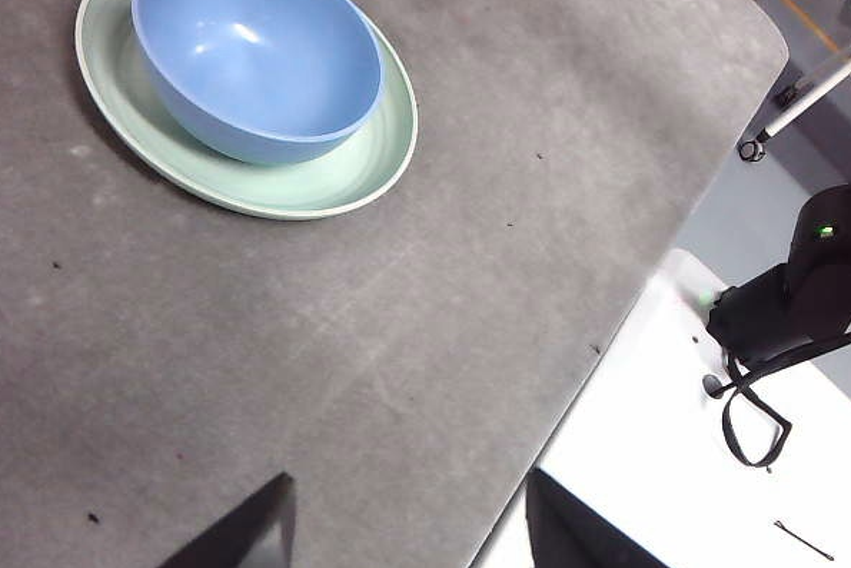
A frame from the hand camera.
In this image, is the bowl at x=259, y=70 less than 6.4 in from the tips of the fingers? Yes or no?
No.

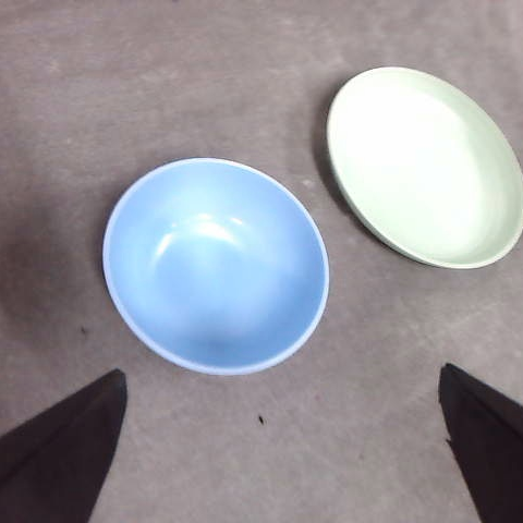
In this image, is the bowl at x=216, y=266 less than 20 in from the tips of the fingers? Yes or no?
Yes.

